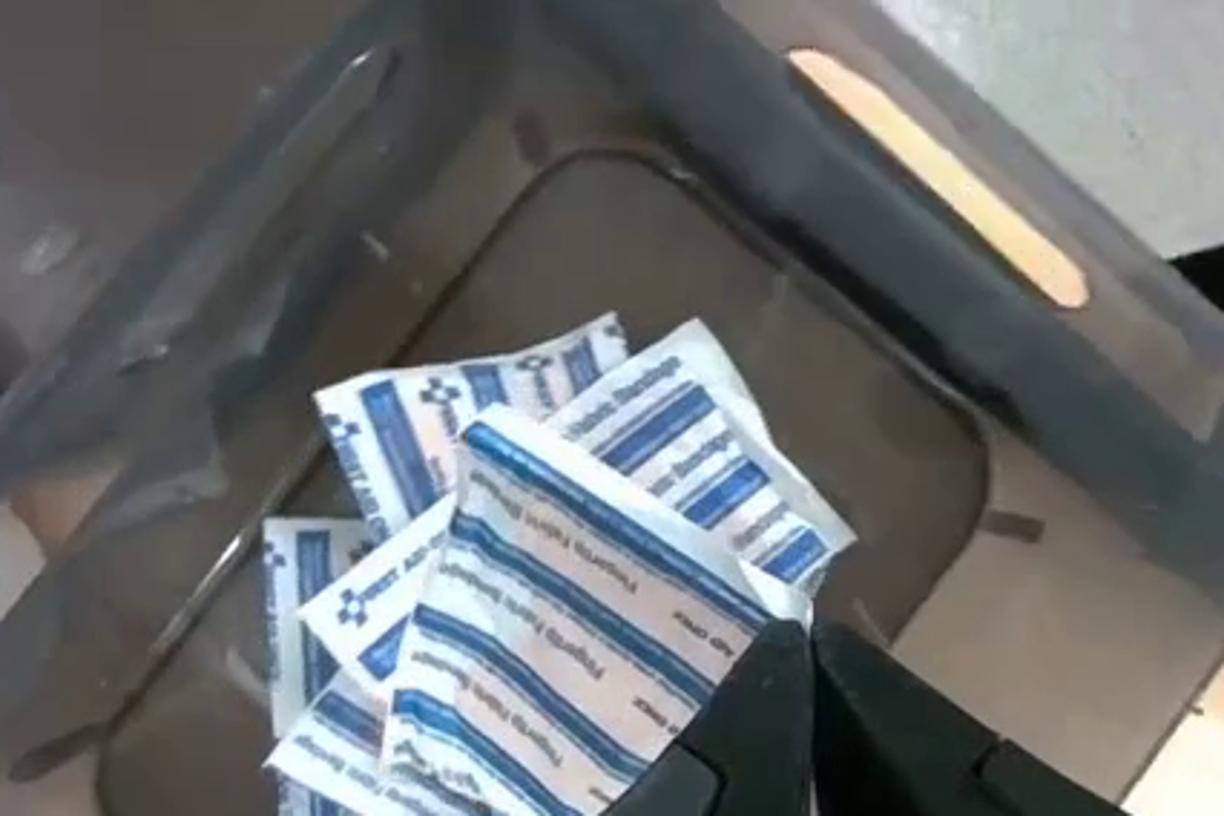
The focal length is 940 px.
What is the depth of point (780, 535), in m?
0.174
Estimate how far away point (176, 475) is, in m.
0.179
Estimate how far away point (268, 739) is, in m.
0.185
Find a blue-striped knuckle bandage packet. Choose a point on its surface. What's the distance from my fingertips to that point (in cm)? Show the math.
Where the fingertips would meet: pixel (826, 676), depth ≈ 10.9 cm
Blue-striped knuckle bandage packet: pixel (395, 415), depth ≈ 15.8 cm
Forward = object depth - fingertip depth = 15.8 - 10.9 = 4.9 cm
Right of the fingertips ≈ -6.8 cm
Down from the fingertips ≈ -3.6 cm
Distance = √(forward² + right² + down²) = √(4.9² + (-6.8)² + (-3.6)²) = 9.1 cm
